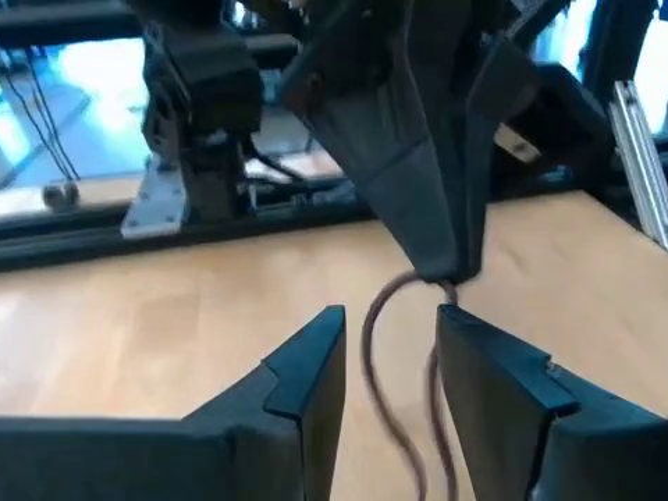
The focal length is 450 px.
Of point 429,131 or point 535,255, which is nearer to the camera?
point 429,131

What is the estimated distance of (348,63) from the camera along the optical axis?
0.437ft

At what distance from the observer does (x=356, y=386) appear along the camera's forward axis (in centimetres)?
26.8

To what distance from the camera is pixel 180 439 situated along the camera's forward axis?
0.035 m

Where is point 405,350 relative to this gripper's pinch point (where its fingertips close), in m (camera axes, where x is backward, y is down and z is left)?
(-0.181, 0.044, -0.032)

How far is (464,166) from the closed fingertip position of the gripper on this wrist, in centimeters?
4.9

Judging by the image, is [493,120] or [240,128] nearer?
[493,120]

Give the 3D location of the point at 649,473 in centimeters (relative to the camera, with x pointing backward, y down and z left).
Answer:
(-4.0, 2.1, -3.0)

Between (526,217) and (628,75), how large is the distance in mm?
149

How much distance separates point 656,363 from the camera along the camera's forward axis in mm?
262

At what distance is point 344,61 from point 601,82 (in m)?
0.360

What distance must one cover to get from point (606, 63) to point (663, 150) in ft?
0.543

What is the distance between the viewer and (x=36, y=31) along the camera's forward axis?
830 mm

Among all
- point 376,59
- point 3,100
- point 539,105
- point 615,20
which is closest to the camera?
point 376,59

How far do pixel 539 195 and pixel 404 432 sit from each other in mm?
305

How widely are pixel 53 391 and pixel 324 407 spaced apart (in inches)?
10.92

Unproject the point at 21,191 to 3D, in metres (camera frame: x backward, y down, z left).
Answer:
(-0.510, -0.065, 0.346)

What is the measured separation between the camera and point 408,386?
26.5 centimetres

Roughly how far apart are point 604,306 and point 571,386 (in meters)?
0.287

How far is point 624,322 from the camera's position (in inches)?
11.57

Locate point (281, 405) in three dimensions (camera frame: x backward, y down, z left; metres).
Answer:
(-0.061, 0.021, 0.007)

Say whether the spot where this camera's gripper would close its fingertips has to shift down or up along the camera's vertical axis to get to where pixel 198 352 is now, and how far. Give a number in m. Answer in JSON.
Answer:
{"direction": "down", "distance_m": 0.048}

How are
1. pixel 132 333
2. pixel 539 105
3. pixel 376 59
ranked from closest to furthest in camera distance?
pixel 376 59 → pixel 539 105 → pixel 132 333

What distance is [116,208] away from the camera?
1.416 feet

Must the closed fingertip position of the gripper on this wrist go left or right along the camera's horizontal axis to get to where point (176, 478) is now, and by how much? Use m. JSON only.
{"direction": "left", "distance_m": 0.027}

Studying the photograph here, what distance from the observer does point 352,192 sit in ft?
1.390

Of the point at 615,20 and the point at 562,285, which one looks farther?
the point at 615,20
